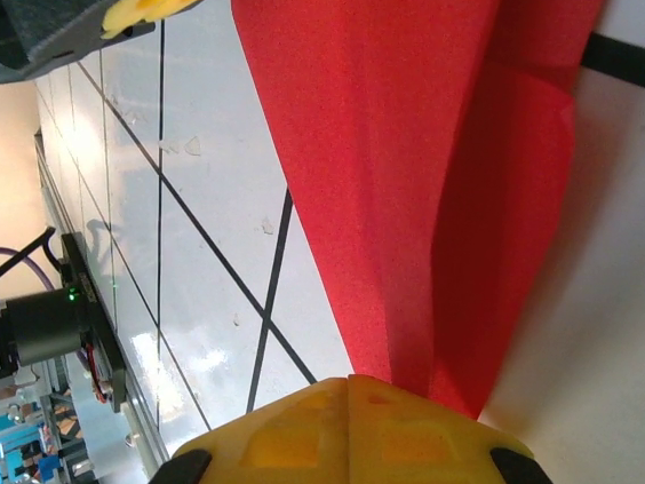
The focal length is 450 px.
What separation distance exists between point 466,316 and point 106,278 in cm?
35.8

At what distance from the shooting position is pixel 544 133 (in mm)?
59

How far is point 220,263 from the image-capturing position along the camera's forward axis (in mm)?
169

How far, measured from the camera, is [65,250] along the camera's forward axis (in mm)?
484

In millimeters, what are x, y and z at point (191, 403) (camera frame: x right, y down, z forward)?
(-68, 83, 236)

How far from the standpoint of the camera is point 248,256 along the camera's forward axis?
148mm

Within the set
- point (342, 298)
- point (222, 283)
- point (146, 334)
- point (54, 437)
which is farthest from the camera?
point (54, 437)

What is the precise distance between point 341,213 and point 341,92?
0.024 metres

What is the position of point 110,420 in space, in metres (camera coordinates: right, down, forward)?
(-0.232, 0.195, 0.502)

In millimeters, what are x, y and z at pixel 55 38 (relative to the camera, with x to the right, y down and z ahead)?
(-36, -28, 61)

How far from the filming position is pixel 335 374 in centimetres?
11.9

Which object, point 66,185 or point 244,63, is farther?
point 66,185

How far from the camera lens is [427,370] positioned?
0.080 meters

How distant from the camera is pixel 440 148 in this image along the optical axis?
0.069 m

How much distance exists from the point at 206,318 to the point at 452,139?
152mm

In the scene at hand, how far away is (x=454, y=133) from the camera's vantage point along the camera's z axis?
0.067 m

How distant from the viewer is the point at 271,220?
132 mm

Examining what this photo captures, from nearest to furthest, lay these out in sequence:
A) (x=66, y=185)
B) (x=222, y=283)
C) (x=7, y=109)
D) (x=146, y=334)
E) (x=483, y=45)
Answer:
1. (x=483, y=45)
2. (x=222, y=283)
3. (x=146, y=334)
4. (x=66, y=185)
5. (x=7, y=109)

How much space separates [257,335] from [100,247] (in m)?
0.269

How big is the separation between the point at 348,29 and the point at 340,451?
0.071 metres

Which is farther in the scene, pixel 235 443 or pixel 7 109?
pixel 7 109

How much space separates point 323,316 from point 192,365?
127mm

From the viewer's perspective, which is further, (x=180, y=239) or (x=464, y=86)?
(x=180, y=239)
